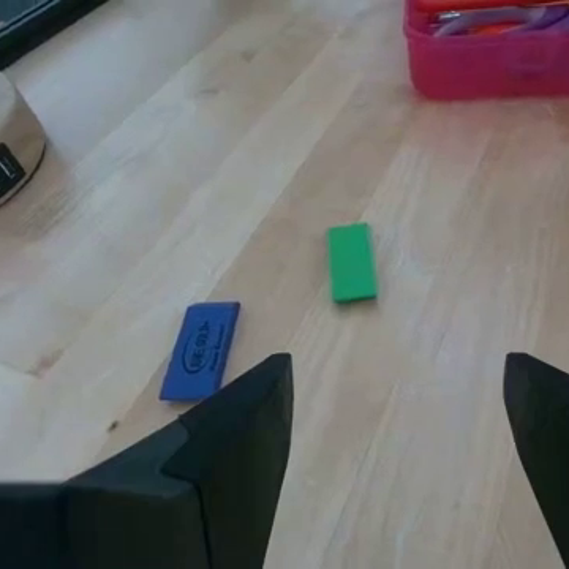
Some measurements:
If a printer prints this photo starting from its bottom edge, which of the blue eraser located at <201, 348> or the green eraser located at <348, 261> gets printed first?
the blue eraser
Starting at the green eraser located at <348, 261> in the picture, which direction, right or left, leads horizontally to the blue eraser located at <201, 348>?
left
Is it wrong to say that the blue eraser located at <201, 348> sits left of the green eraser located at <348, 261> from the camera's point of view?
no
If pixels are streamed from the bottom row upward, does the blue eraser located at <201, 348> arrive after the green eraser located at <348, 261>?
no
